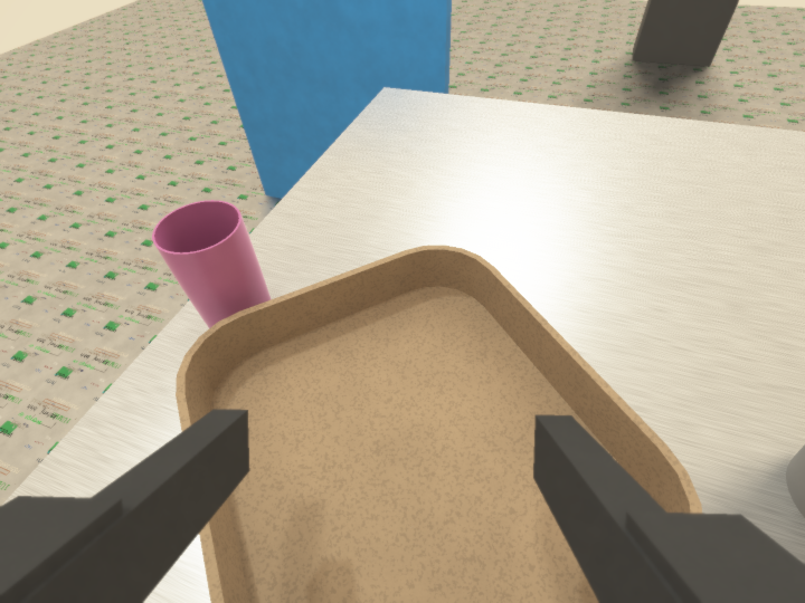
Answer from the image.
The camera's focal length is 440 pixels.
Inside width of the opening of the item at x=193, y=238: 4.7 cm
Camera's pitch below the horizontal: 48 deg
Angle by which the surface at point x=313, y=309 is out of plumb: 0 deg
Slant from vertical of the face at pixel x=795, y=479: 8 deg
